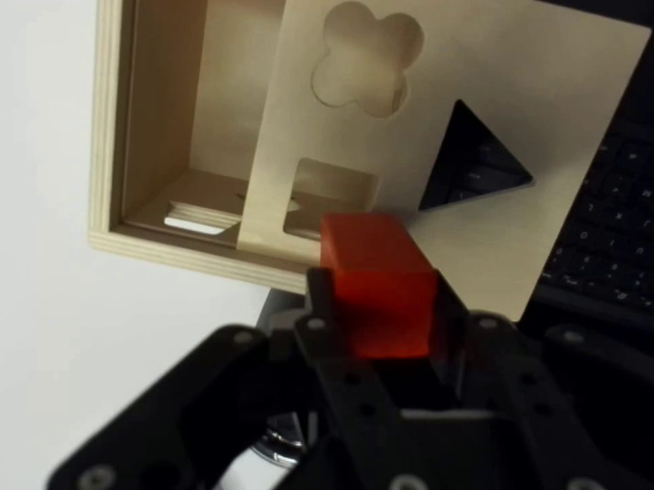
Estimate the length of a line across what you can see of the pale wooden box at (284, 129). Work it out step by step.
Real span ≈ 20.3 cm
Edge pixels: (94, 106), (587, 167)
Apparent span = √((587 - 94)² + (167 - 106)²) = 497 px
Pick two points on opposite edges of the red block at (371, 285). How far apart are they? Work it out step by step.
Real span ≈ 3.0 cm
Edge pixels: (334, 285), (436, 285)
Apparent span = 436 - 334 = 102 px
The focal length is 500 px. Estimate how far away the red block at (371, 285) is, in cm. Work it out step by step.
Distance = focal length × real span / apparent span = 500 × 3.0 / 102 = 14.7 cm
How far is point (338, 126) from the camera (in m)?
0.206
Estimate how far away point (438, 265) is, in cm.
22.3
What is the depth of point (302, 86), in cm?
20.3
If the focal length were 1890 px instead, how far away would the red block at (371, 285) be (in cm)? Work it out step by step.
Distance = focal length × real span / apparent span = 1890 × 3.0 / 102 = 55.6 cm
